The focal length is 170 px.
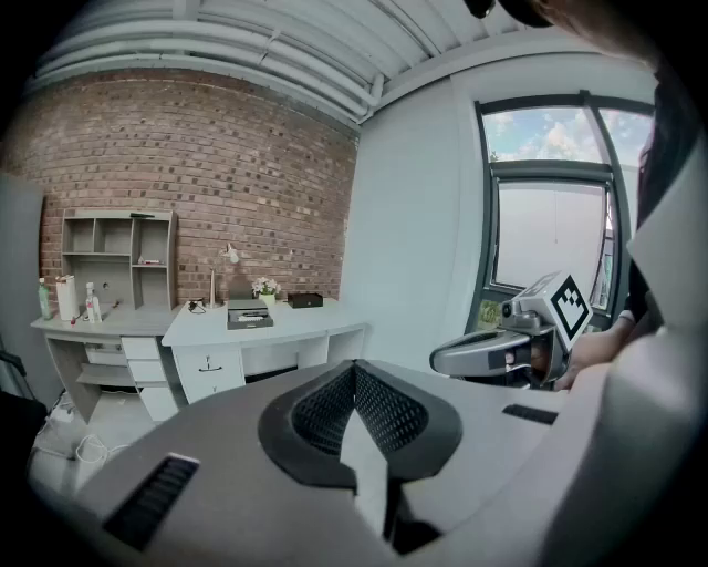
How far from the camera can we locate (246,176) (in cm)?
98.9

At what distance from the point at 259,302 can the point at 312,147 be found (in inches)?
54.12

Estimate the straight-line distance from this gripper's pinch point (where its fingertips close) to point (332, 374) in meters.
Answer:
0.03

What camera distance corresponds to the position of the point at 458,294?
85.4cm

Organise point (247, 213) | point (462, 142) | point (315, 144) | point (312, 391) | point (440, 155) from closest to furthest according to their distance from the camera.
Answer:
point (312, 391) → point (462, 142) → point (440, 155) → point (247, 213) → point (315, 144)

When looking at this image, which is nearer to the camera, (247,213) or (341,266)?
(247,213)

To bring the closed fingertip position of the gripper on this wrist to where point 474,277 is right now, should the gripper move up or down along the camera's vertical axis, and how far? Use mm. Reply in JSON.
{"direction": "up", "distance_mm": 72}

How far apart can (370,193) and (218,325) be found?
1.50 m

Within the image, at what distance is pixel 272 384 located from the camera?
6.8cm

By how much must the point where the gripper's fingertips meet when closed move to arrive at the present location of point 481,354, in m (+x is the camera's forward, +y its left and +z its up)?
(0.021, -0.119, -0.019)

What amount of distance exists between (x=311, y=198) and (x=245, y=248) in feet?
2.26

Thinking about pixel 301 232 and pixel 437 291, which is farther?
pixel 301 232

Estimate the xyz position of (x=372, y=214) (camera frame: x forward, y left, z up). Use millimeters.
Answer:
(1385, -180, 575)

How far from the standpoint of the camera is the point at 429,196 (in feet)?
3.24

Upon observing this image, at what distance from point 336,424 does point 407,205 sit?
1.29m

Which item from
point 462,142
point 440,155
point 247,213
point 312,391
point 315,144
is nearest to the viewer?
point 312,391

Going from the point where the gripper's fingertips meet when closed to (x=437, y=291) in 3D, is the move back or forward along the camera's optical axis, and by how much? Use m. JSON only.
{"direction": "forward", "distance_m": 0.847}

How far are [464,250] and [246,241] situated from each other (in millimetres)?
1434

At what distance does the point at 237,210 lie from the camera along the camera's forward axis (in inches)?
39.75

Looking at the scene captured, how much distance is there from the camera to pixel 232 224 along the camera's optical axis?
1009 mm

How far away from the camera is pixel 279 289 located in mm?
1243

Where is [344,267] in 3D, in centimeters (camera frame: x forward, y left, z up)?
(165.0, 6.8, 13.1)

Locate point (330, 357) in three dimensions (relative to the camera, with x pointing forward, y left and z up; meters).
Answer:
(1.460, 0.196, -0.709)

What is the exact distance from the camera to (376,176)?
1.35 m

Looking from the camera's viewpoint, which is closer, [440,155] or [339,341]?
[440,155]

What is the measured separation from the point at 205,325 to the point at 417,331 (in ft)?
4.08

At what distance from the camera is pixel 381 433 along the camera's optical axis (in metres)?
0.07
